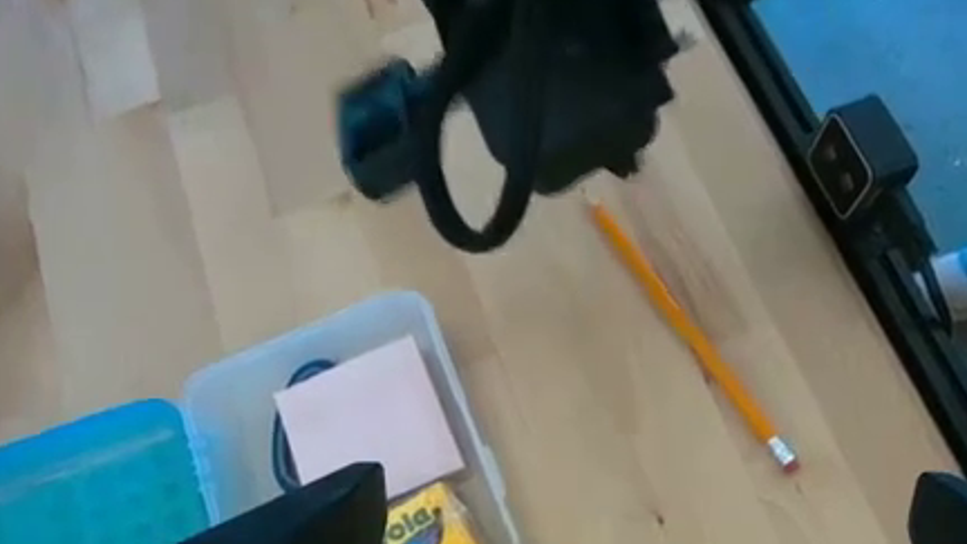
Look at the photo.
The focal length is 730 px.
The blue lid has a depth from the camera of 36.4 centimetres.
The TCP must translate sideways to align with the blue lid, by 29.8 centimetres to the left.
